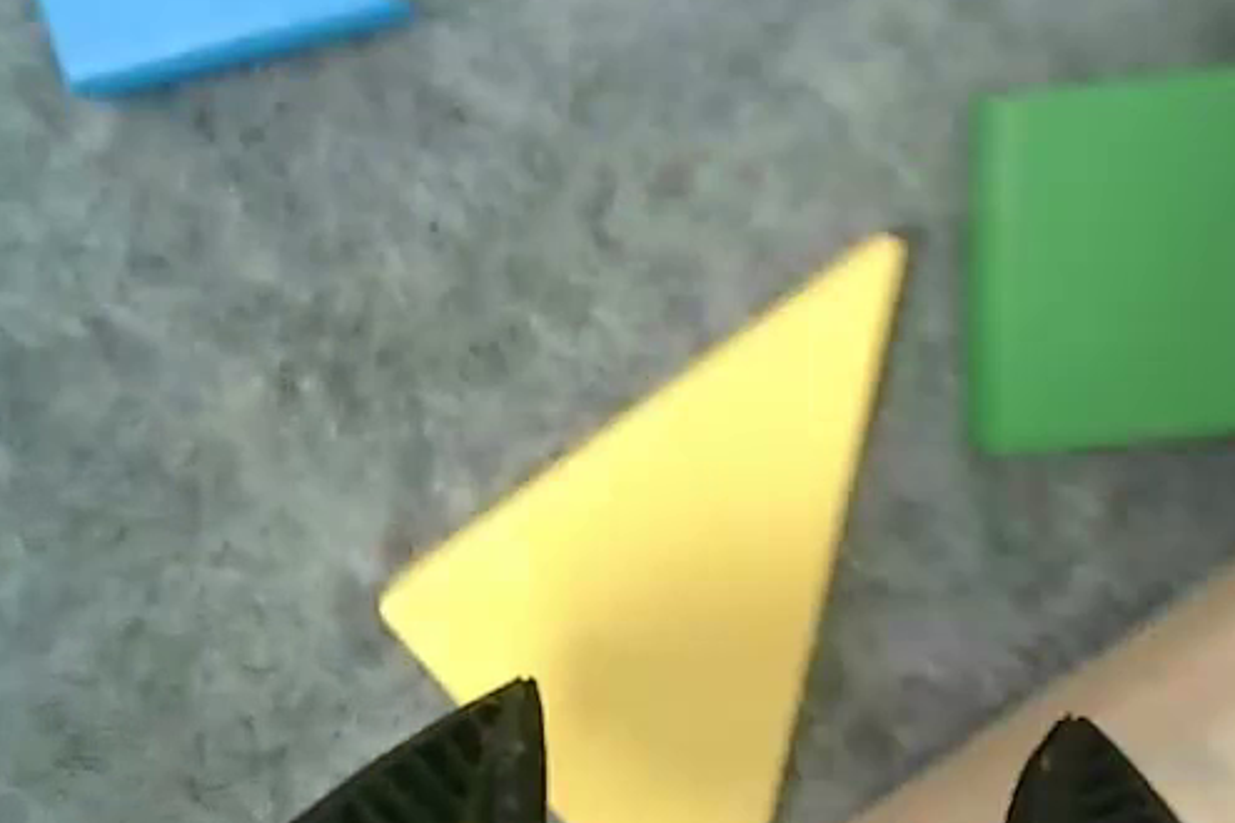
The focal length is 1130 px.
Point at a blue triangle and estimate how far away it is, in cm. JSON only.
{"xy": [198, 3], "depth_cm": 11.7}
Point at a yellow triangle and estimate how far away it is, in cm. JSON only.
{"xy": [659, 592], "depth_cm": 14.7}
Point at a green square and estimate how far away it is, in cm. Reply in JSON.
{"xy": [1158, 253], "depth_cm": 12.4}
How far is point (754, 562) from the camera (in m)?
0.145
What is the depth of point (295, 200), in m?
0.132
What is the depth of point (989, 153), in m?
0.123
